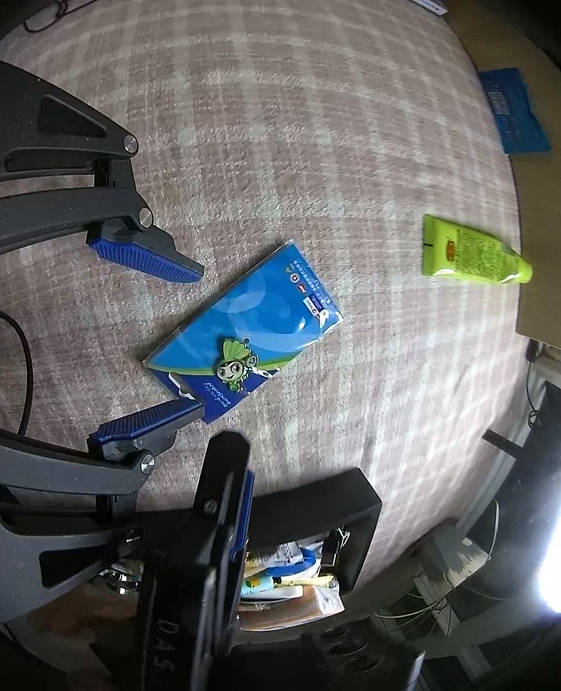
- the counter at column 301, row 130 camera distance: 9.8 cm
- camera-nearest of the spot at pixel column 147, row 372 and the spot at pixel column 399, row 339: the spot at pixel column 147, row 372
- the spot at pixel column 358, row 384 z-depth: 15.3 cm
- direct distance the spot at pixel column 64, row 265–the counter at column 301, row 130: 13.4 cm
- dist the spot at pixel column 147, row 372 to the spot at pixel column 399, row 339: 14.5 cm
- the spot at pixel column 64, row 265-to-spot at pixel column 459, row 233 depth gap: 2.9 cm
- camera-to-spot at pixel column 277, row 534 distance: 16.0 cm
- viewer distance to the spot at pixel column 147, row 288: 11.1 cm
